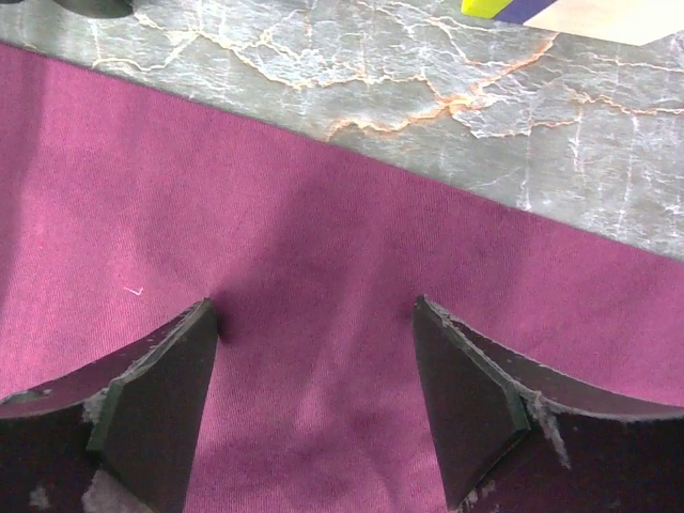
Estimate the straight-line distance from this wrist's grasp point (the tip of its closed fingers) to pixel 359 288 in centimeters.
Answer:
1.7

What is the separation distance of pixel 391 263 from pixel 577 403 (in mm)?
87

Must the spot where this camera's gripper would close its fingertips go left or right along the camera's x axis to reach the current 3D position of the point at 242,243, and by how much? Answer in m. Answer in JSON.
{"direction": "left", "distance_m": 0.024}

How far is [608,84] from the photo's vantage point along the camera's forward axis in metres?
0.148

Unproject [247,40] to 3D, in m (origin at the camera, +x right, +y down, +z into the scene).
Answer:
(-0.029, -0.066, 0.138)

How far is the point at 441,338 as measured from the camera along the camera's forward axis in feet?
0.387

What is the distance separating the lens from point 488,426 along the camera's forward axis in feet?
0.280

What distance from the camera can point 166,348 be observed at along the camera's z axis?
3.91 inches

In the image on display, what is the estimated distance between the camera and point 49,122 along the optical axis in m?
0.138

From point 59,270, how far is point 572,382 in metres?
0.149

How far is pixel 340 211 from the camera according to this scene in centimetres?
15.0

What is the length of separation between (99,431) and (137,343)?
37 mm

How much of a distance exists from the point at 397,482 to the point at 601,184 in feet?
0.410

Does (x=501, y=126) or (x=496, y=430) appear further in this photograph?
(x=501, y=126)

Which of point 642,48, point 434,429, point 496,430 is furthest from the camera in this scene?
point 642,48

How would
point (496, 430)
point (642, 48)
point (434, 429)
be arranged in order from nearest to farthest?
point (496, 430) < point (434, 429) < point (642, 48)

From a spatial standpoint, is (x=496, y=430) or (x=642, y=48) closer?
(x=496, y=430)

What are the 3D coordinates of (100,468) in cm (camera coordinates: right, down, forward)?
(-3.7, 3.2, 6.8)

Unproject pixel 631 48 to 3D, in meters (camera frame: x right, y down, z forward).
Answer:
(0.089, -0.064, 0.147)

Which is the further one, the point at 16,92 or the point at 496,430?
the point at 16,92

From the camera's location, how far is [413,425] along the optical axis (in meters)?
0.165

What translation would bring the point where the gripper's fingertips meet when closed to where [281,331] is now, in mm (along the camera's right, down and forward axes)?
(-12, 8, 7)

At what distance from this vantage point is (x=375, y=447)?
166mm

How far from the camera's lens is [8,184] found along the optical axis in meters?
0.141

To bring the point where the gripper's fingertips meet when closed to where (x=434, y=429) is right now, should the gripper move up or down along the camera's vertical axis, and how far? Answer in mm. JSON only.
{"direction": "down", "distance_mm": 29}

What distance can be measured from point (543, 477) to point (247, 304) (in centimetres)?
10.7

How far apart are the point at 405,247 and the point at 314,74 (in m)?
0.062
